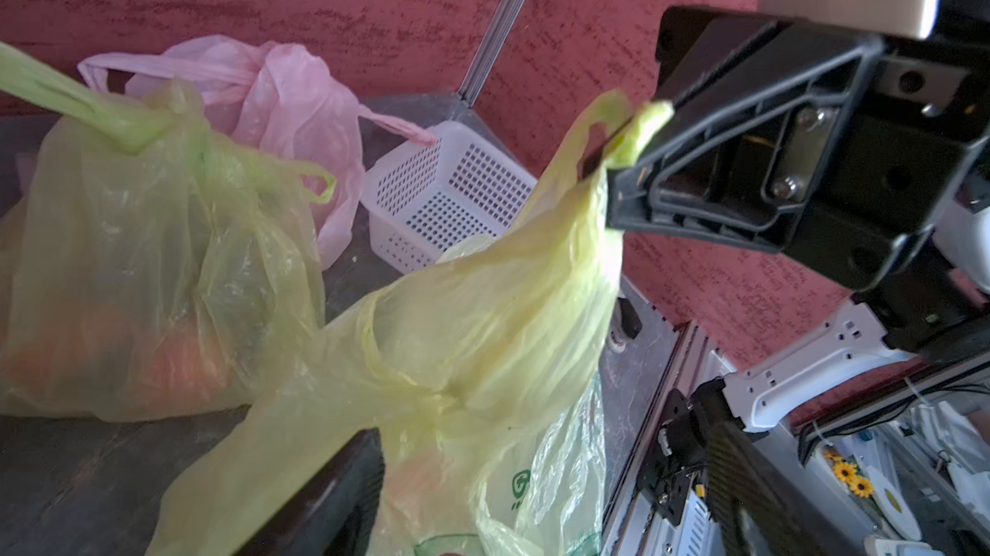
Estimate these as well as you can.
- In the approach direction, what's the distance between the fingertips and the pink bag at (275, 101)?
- I'd say 33 cm.
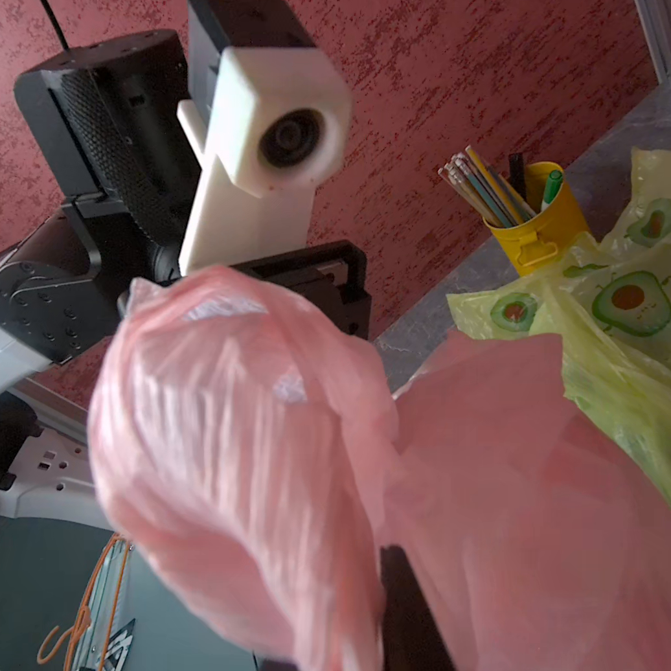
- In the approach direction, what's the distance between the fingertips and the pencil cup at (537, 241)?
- I'd say 39 cm.
